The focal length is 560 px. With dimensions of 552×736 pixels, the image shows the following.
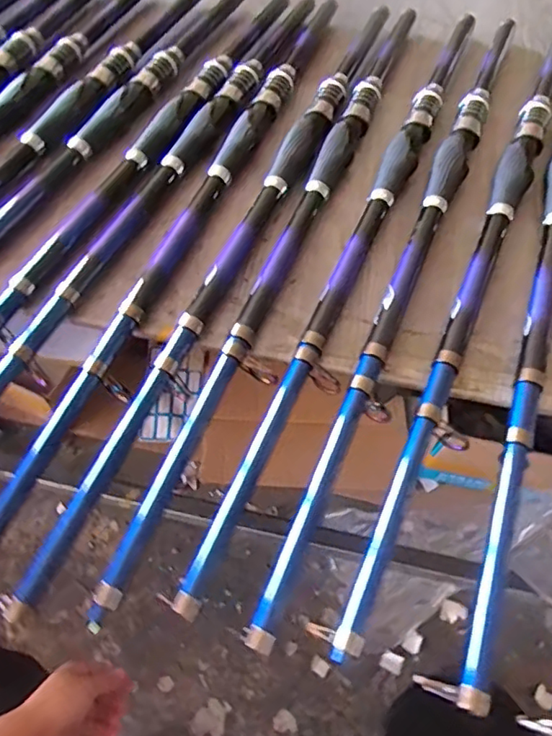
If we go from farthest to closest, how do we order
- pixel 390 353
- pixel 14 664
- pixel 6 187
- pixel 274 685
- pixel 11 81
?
pixel 274 685
pixel 14 664
pixel 11 81
pixel 6 187
pixel 390 353

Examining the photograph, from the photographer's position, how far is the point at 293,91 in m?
0.59

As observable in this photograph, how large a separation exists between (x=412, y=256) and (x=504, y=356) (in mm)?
108

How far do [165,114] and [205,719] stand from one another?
951 millimetres

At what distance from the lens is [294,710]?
0.99 metres

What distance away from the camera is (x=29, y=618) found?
1.01 metres

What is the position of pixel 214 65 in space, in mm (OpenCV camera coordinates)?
(-66, -322, 581)

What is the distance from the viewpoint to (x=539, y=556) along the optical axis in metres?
1.01

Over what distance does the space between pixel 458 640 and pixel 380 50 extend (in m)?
1.00

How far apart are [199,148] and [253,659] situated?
0.88m

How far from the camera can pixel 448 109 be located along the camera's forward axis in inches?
23.26

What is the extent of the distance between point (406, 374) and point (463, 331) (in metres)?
0.06

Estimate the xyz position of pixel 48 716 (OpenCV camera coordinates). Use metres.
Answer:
(-0.211, 0.322, 0.514)

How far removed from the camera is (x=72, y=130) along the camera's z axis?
515 millimetres

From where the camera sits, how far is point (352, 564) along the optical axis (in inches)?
43.59

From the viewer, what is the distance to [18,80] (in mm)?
547

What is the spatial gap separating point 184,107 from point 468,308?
0.34 metres

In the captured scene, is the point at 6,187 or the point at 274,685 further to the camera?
the point at 274,685

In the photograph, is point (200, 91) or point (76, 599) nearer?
point (200, 91)

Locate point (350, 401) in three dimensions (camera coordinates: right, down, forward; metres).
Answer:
(0.053, 0.023, 0.403)

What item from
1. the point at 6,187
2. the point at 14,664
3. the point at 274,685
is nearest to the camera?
the point at 6,187

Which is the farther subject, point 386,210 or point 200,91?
point 200,91

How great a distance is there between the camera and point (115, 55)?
22.81 inches
